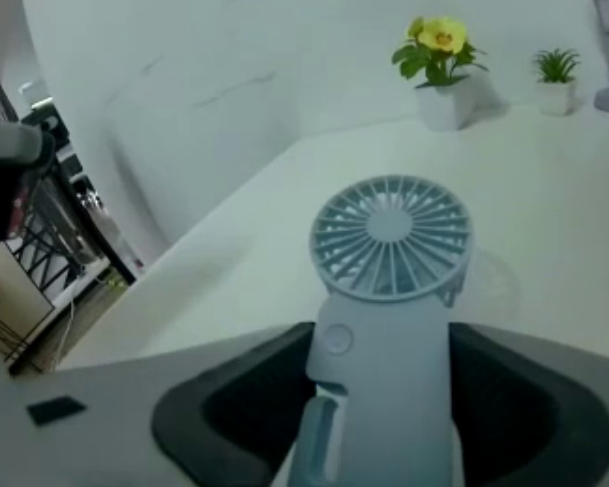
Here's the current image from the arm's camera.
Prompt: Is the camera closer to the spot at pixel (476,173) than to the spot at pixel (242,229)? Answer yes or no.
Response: Yes.

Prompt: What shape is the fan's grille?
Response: The fan's grille is round.

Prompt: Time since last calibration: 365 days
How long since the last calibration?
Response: 365 days

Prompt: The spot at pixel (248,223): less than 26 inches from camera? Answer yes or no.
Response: Yes.

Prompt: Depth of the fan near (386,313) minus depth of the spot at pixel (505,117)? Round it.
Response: -8 inches.

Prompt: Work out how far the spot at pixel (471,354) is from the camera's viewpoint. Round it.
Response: 3 inches.

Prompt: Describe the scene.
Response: A gripper holds a pale blue-grey handheld fan above a white surface. Two small plants in white pots stand near the wall at the back, one of them with a yellow flower. A cluttered area with dark items and a cable is visible on the left.

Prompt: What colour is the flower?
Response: The flower is yellow.

